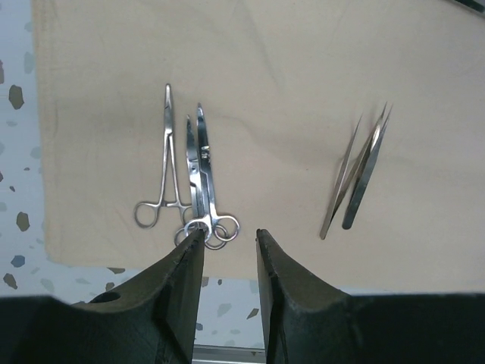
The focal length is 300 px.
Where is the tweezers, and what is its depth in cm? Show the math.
Location: (362, 168)
Edges: (340, 166), (370, 177)
Span in the image = √((370 − 340)² + (177 − 166)²) = 32 px
Physical span ≈ 3.3 cm
Distance = focal length × physical span ÷ span in the image = 300 × 3.3 ÷ 32 = 30.9 cm
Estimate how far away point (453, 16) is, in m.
0.26
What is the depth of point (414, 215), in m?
0.31
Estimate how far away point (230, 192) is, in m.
0.29
